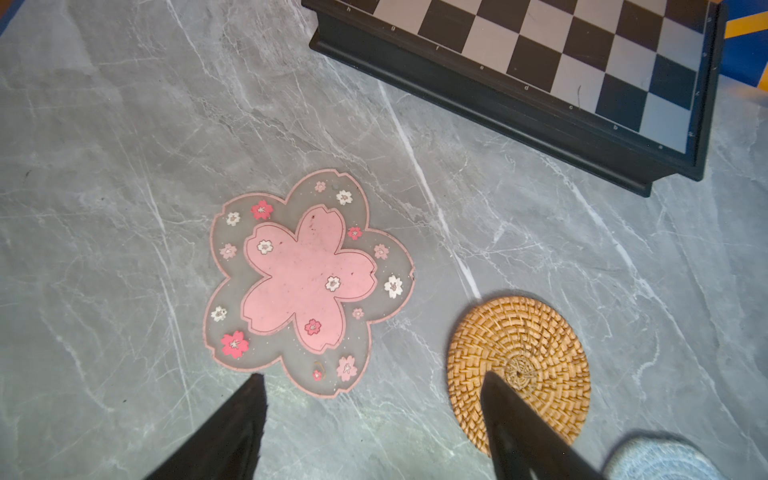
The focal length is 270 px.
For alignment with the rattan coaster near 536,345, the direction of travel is right.
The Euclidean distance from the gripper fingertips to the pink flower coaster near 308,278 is 11.8 cm.
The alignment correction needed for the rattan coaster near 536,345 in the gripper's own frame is 12.2 cm right and 6.9 cm down.
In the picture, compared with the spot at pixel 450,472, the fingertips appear higher.
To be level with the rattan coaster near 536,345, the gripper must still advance 8.1 cm.
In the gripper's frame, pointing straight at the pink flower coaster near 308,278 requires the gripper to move down.
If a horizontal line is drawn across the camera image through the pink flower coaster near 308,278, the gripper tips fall below it.
